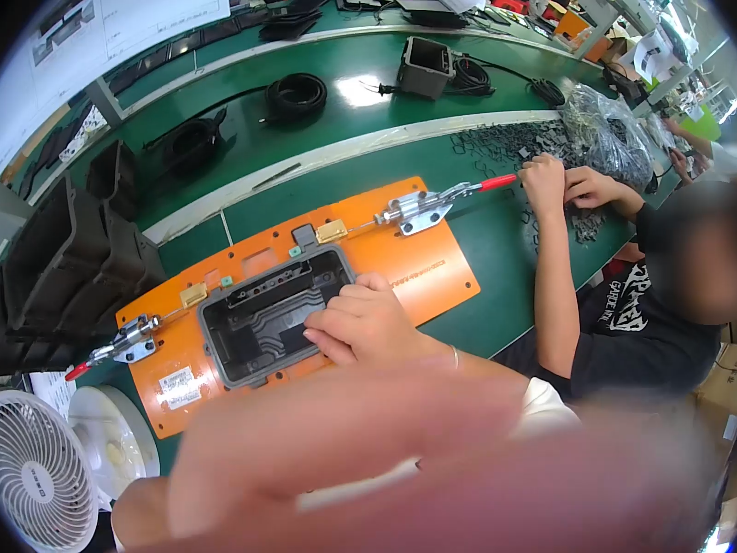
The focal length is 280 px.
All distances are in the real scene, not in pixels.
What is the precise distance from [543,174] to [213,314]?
0.525m

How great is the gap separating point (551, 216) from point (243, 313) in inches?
19.26

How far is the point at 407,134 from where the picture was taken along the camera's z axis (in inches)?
19.21

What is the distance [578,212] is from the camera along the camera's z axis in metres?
0.511

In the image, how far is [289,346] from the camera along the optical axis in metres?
0.329

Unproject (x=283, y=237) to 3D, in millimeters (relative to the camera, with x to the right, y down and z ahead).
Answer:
(-93, -44, 300)

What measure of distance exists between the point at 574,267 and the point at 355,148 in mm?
507

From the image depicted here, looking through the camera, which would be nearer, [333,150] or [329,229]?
[329,229]

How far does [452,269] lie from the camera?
13.65 inches

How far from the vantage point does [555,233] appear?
1.281 ft

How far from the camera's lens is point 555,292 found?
393mm

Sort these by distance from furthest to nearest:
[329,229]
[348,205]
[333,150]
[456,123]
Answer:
[456,123]
[333,150]
[348,205]
[329,229]

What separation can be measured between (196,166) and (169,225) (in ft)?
0.375

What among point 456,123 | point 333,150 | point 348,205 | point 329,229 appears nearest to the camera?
point 329,229

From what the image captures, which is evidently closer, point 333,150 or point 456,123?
point 333,150

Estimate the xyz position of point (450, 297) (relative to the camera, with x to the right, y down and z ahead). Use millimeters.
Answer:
(100, 25, 335)

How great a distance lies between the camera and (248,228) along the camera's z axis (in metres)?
0.416

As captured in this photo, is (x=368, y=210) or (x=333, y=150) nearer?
(x=368, y=210)

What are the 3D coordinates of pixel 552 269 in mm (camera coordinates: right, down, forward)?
(303, -16, 396)

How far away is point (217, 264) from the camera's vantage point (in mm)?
286

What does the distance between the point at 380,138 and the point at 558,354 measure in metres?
0.491

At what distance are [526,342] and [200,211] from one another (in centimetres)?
76.8

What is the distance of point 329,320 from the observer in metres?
0.245
